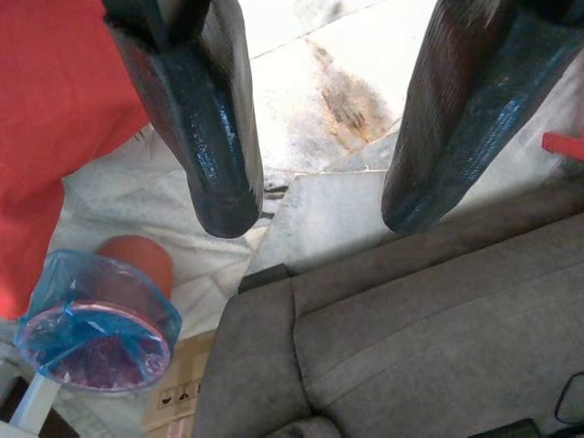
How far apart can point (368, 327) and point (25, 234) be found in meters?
0.517

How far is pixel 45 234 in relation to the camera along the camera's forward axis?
1.245 ft

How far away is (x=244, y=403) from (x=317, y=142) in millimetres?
539

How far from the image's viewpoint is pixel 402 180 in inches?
3.45

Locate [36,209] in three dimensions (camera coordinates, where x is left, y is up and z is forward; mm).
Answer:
(258, 13, 361)

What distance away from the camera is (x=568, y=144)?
2.577 feet

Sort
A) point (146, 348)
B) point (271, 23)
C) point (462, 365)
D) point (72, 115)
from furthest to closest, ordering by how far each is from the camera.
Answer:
1. point (146, 348)
2. point (271, 23)
3. point (462, 365)
4. point (72, 115)

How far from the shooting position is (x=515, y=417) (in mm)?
611

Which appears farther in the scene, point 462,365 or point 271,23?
point 271,23

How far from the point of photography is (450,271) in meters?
0.675

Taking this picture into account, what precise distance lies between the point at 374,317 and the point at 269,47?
0.536m

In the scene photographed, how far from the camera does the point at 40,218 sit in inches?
14.51

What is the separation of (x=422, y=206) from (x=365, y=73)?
706 millimetres

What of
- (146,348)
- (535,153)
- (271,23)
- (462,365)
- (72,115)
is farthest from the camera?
(535,153)

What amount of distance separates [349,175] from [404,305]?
0.328 metres

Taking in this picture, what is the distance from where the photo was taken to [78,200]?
2.708 feet

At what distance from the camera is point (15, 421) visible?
792mm

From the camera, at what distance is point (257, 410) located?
630mm

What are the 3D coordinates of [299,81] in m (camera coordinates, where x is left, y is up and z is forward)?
(-0.012, 0.278, 0.715)

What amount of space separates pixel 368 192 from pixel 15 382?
1.244m

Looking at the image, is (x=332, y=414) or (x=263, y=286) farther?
(x=263, y=286)

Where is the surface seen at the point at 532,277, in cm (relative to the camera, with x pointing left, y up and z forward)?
(-40.2, -9.4, 60.3)

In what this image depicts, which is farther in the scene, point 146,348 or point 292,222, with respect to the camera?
point 292,222
